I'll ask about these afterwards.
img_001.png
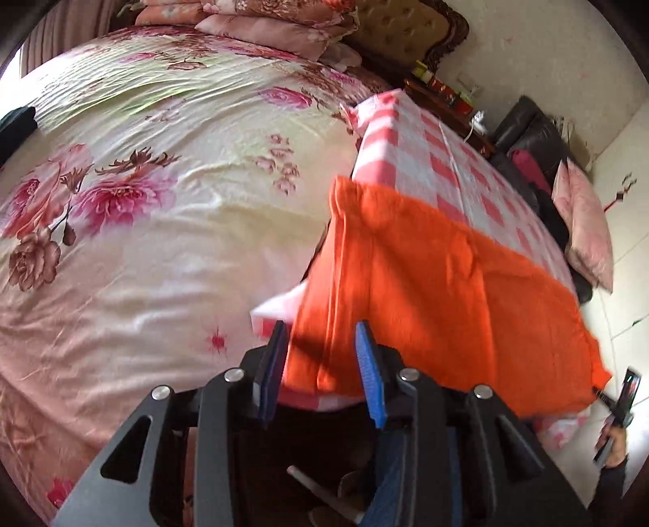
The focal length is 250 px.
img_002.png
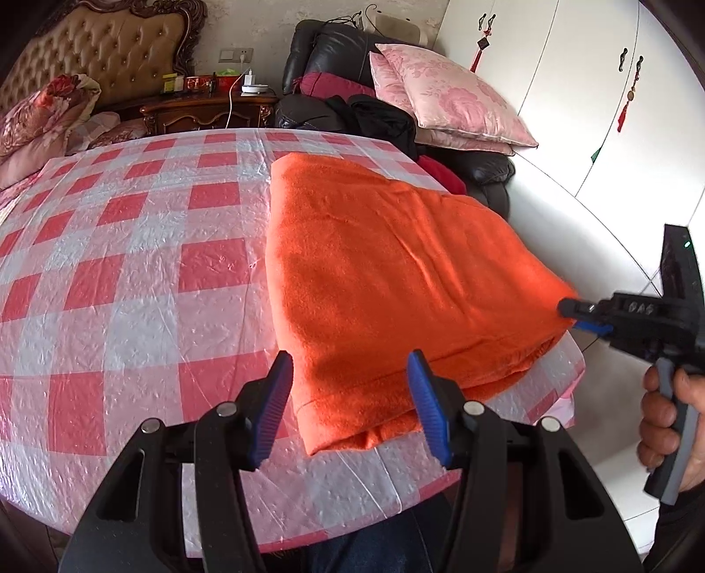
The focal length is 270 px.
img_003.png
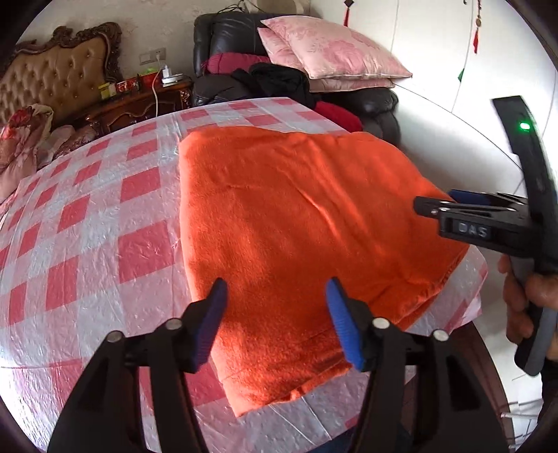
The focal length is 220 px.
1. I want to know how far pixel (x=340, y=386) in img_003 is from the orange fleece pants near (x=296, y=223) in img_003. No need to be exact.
126 millimeters
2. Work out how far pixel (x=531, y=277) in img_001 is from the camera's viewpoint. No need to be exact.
297 millimeters
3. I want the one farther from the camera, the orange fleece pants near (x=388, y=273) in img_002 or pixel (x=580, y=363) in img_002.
pixel (x=580, y=363) in img_002
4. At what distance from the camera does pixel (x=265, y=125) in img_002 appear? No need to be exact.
932 millimeters
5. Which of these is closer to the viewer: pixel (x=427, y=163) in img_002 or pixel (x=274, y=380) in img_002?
pixel (x=274, y=380) in img_002
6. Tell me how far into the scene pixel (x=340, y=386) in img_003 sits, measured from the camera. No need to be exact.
112 millimeters
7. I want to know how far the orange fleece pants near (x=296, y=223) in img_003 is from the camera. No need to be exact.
166 millimeters
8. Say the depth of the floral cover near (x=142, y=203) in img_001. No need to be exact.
249 millimeters
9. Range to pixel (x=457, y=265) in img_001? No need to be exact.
207 millimeters
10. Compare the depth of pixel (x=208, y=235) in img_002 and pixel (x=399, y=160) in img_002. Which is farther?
pixel (x=399, y=160) in img_002
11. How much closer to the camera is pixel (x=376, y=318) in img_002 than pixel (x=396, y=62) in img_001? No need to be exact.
884 millimeters
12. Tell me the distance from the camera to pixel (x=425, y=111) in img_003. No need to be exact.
688 millimeters
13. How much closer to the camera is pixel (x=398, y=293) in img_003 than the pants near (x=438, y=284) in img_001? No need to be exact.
58 millimeters
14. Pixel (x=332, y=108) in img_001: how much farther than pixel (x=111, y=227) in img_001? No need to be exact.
366 millimeters
